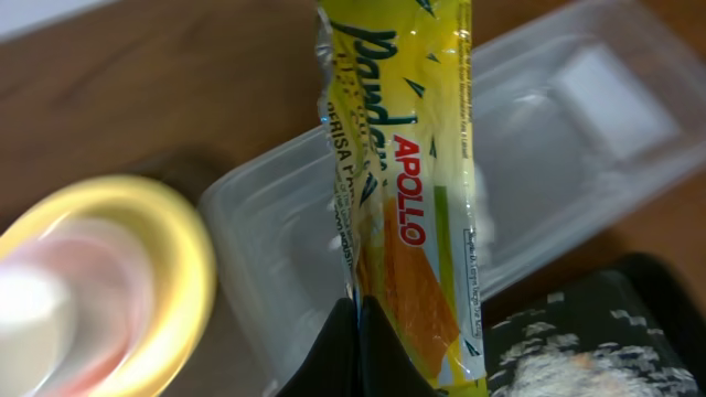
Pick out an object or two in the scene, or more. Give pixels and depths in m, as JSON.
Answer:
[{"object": "yellow-orange-green snack wrapper", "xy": [403, 189], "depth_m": 0.108}]

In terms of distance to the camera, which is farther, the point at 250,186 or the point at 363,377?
the point at 250,186

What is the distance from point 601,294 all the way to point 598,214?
69mm

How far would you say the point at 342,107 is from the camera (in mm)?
111

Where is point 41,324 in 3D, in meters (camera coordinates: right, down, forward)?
(-0.174, 0.072, 0.200)

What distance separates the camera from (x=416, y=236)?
0.11 meters

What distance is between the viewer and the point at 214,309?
0.928 ft

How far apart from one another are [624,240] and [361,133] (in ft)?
1.00

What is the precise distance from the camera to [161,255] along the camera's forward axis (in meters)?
0.29

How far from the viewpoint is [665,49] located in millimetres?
352

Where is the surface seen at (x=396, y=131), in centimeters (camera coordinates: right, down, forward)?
(1.4, -2.0, 10.9)

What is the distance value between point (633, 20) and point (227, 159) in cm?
42.6

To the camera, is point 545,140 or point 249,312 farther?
point 545,140

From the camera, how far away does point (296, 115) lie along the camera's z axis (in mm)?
343

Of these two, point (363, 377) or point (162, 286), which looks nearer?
point (363, 377)

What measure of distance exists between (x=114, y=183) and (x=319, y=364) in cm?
31.0

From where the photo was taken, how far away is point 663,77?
1.122ft

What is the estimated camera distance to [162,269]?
28.6cm
